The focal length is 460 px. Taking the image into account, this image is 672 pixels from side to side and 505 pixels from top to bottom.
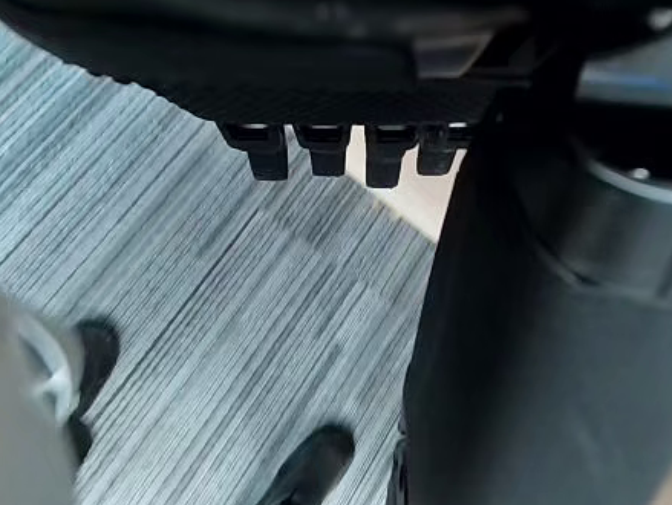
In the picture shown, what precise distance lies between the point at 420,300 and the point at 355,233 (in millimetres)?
134

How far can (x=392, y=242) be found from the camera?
2.120 feet

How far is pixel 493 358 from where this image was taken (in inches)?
1.91

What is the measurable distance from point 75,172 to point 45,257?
10.5 cm

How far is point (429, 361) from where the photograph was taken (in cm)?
5.8

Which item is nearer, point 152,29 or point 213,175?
point 152,29

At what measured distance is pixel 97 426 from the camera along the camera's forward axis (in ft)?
1.721

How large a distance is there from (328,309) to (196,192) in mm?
227

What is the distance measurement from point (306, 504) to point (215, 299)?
0.265 m

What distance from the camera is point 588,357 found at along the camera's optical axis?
4.5 centimetres

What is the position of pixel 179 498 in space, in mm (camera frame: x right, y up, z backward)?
(-180, -284, -536)

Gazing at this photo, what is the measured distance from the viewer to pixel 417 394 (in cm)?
6.2

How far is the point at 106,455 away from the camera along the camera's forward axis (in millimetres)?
523

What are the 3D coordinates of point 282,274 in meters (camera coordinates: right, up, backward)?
(-0.070, -0.029, -0.599)

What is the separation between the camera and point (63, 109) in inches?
21.93

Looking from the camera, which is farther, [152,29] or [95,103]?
[95,103]

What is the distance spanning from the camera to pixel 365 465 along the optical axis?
1.960 ft

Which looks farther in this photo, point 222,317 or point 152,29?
point 222,317

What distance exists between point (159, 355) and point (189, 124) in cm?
28.9

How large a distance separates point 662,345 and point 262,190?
1.917 feet

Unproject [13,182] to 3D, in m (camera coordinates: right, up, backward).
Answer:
(-0.365, 0.079, -0.535)
